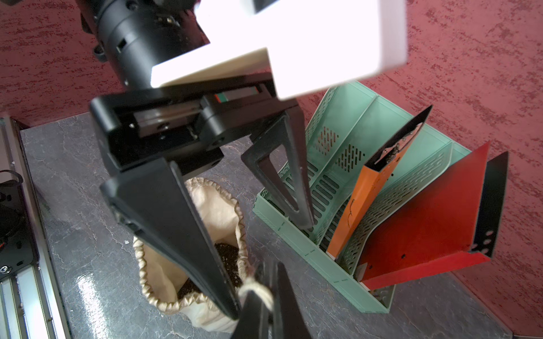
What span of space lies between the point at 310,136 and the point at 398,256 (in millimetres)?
327

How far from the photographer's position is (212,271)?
8.3 cm

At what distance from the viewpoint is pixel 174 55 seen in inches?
3.83

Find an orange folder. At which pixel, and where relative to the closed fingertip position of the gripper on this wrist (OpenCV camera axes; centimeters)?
(367,199), offset (13.8, -0.7, 17.1)

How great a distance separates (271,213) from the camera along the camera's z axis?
1.437 ft

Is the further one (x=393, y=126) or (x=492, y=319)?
(x=492, y=319)

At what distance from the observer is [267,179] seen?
0.513 ft

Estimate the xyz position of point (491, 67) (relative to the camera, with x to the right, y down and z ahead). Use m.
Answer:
(0.392, -0.160, 0.332)

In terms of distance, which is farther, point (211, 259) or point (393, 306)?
point (393, 306)

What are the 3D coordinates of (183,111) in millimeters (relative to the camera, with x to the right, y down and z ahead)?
(-39, -24, 88)

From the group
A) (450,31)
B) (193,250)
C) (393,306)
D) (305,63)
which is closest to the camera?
(305,63)

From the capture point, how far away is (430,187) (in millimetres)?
366

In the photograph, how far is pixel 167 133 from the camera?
9.3cm

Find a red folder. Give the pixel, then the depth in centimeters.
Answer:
(426, 220), 30.2 centimeters

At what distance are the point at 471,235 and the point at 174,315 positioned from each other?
18.37 inches

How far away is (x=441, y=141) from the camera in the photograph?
14.67 inches

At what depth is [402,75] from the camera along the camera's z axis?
17.01 inches

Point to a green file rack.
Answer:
(352, 123)

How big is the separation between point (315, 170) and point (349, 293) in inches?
12.46

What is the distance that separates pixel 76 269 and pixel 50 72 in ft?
1.579
